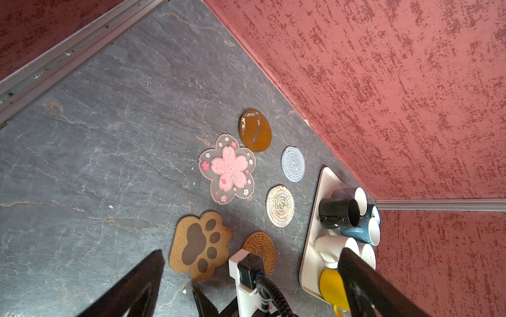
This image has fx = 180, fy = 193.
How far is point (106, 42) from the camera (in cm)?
32.5
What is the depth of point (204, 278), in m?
0.348
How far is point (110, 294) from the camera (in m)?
0.066
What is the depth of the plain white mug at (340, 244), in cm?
48.8
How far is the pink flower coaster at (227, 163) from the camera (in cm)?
40.5
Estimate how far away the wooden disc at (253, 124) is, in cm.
46.3
